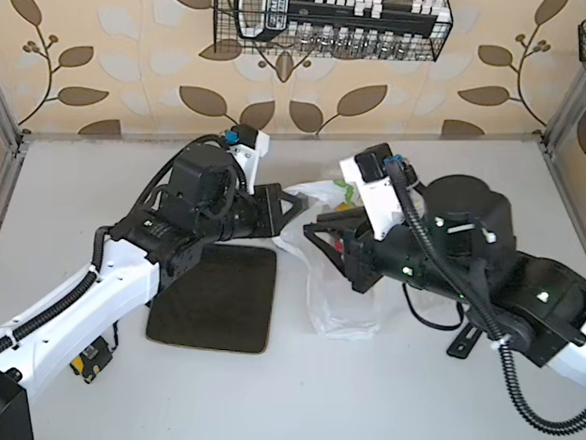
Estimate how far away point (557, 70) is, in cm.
112.6
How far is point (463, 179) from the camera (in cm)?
51.5
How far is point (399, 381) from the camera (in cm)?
88.8
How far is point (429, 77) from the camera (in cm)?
114.6
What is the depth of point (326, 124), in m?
1.25
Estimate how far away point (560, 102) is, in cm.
118.8
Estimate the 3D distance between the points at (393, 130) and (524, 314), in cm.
82.4
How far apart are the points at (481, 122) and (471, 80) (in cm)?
14.4
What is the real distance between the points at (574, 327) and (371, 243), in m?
0.19
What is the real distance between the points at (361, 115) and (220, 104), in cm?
30.6
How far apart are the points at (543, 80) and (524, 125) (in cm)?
12.4
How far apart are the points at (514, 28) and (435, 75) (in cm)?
16.1
